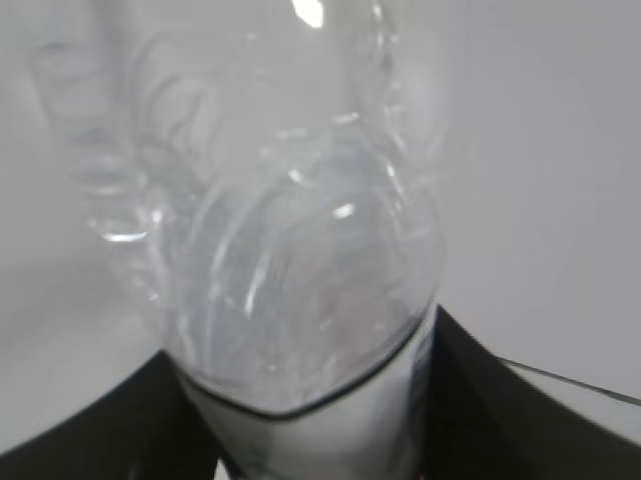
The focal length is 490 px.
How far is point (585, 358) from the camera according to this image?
0.289 m

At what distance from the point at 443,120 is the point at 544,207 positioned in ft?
0.267

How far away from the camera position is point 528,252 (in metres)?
0.298

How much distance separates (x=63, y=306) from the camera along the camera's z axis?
0.798ft

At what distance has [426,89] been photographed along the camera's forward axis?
31.8cm

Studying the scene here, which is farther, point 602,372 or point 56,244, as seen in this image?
point 602,372

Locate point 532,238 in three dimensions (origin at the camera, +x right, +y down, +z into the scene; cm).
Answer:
(12.5, 1.0, 29.6)

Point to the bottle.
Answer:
(291, 251)

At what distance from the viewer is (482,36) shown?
29.8 centimetres

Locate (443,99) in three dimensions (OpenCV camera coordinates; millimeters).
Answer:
(77, -78, 314)

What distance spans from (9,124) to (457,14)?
0.822ft

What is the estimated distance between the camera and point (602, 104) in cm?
27.0

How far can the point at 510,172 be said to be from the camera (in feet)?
0.978

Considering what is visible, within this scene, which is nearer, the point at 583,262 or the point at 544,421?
the point at 544,421

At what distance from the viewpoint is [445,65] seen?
1.021ft

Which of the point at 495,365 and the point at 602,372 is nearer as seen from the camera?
the point at 495,365

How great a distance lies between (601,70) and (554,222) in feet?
0.284

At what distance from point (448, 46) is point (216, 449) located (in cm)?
28.1
